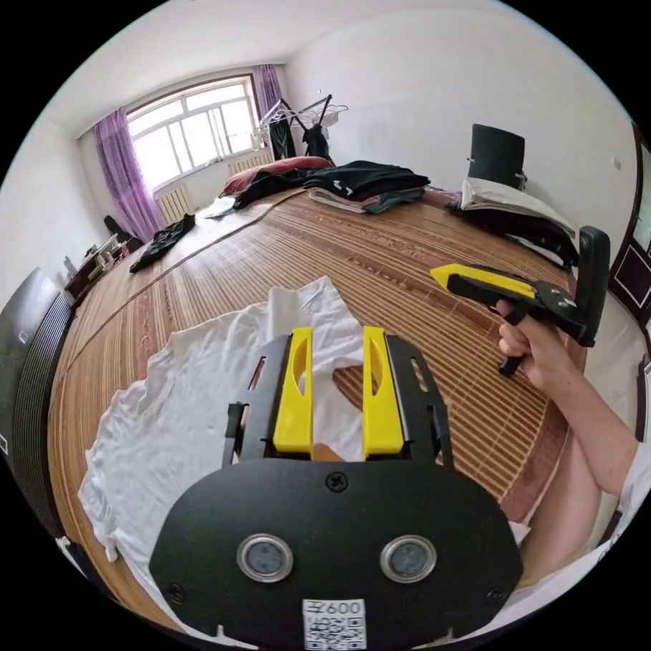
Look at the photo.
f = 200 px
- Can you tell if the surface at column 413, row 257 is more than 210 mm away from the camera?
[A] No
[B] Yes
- B
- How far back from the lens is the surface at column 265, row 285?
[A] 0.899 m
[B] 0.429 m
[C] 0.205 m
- B
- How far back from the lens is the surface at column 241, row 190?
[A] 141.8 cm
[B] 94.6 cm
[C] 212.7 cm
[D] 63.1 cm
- B
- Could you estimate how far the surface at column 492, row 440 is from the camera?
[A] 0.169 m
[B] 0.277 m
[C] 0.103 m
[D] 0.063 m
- A
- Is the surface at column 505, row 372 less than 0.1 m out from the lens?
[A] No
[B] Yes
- A
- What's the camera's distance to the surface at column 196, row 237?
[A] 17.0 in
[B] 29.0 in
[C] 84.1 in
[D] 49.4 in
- B
